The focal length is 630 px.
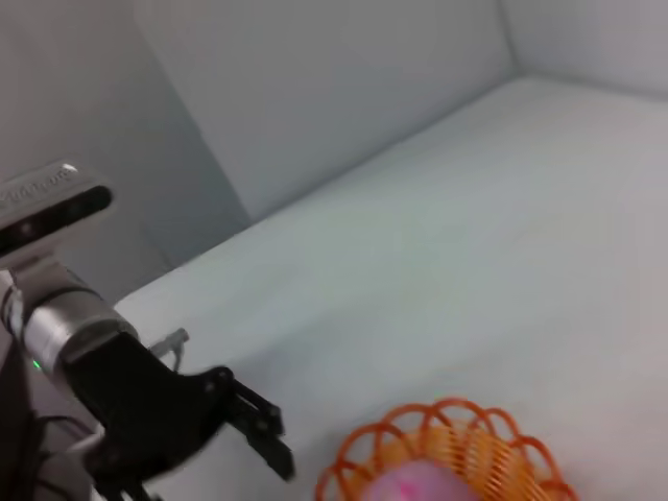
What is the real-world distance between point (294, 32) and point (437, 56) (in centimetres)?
18.4

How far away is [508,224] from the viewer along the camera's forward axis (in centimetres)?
53.2

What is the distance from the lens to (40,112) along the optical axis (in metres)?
0.832

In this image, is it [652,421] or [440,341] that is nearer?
[652,421]

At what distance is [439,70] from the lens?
2.634ft

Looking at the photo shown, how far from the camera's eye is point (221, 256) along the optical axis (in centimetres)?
74.3

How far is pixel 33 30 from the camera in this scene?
78.9 cm

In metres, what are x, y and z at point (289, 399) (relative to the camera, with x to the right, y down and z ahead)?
(-0.038, 0.108, 0.462)

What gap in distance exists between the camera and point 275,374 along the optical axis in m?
0.496

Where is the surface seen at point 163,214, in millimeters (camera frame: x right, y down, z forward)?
(-262, -55, 936)

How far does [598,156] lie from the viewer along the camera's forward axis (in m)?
0.561

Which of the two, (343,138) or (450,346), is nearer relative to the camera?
(450,346)

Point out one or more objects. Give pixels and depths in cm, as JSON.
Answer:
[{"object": "basket", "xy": [491, 444], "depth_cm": 32.3}]

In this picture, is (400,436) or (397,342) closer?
(400,436)

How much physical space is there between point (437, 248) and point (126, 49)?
52.3cm

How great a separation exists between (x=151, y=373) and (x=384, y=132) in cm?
52.7

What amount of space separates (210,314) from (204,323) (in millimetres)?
13

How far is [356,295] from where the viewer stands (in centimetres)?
54.3
